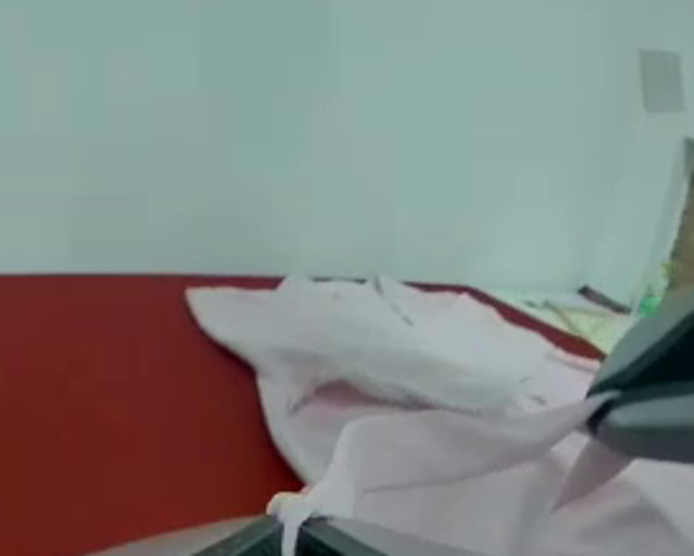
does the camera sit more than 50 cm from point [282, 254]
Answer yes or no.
Yes
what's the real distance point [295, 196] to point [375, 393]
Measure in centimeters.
About 39.7 cm.
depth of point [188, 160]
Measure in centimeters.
51.6 cm, roughly.
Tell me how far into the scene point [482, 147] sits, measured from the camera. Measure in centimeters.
Roughly 83.3 cm.
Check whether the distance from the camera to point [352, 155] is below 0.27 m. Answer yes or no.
No
